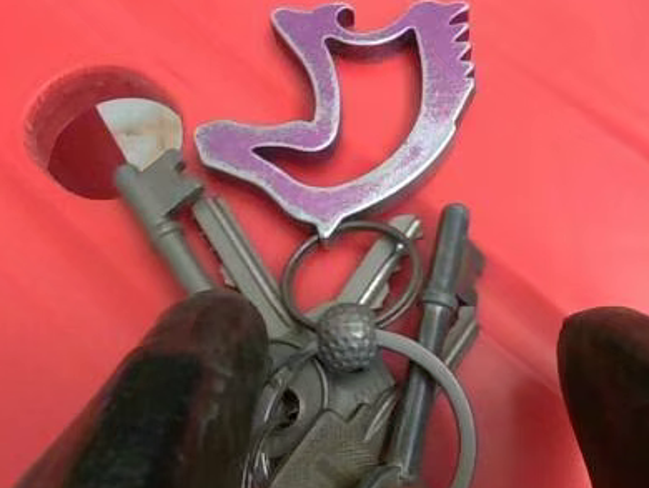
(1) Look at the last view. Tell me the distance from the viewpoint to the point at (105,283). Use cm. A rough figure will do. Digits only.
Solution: 12
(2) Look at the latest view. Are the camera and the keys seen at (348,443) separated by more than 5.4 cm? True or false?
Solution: True.
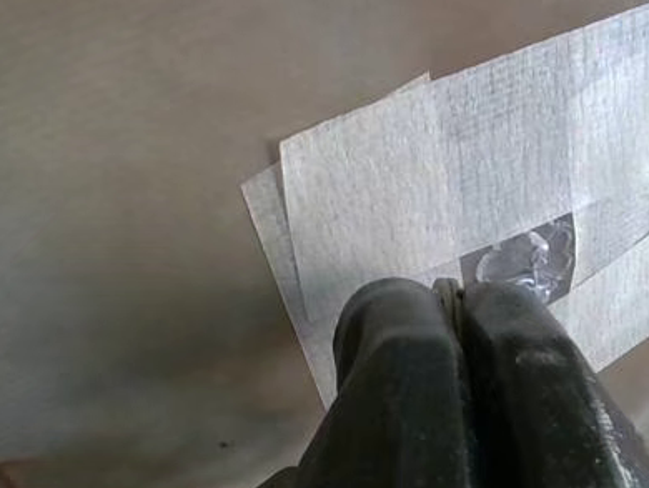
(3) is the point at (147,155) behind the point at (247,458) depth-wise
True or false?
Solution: False.
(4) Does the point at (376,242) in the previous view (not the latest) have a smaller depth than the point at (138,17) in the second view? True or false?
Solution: False.
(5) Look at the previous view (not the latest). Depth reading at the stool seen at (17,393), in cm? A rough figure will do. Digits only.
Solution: 11
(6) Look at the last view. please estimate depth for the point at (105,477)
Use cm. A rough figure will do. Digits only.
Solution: 12
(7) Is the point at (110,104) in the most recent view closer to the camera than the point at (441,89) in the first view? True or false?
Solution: True.
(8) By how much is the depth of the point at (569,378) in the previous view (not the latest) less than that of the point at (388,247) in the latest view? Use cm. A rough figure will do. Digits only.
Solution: 2
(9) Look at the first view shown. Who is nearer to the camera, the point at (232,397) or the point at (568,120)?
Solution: point at (232,397)
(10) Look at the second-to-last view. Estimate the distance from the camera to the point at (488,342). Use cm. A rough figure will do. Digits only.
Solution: 11
